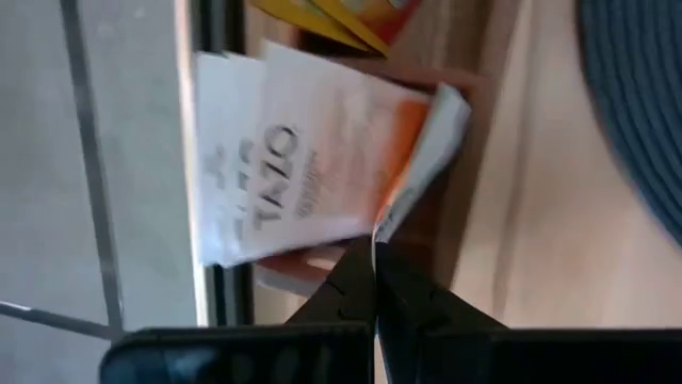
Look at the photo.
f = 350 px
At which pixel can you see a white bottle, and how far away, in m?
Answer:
can't see any white bottle
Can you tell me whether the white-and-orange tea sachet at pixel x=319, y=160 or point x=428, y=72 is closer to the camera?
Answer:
the white-and-orange tea sachet at pixel x=319, y=160
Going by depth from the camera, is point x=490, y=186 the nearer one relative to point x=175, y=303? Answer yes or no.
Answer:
yes
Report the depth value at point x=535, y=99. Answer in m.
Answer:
0.150 m
